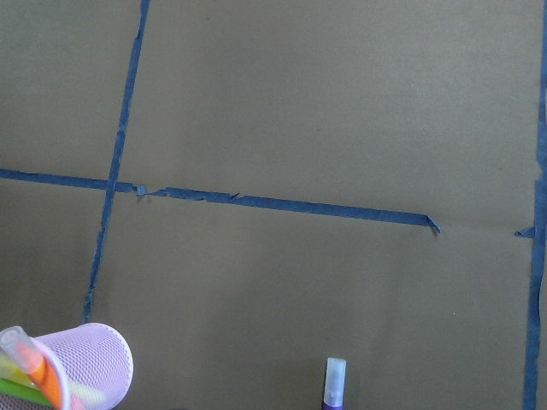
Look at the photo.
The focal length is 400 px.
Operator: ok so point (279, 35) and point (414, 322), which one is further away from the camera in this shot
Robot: Point (279, 35).
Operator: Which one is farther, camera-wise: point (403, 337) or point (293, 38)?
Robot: Point (293, 38).
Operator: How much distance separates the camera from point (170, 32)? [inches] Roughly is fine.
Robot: Around 17in.
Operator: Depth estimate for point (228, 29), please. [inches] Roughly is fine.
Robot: Around 16in.
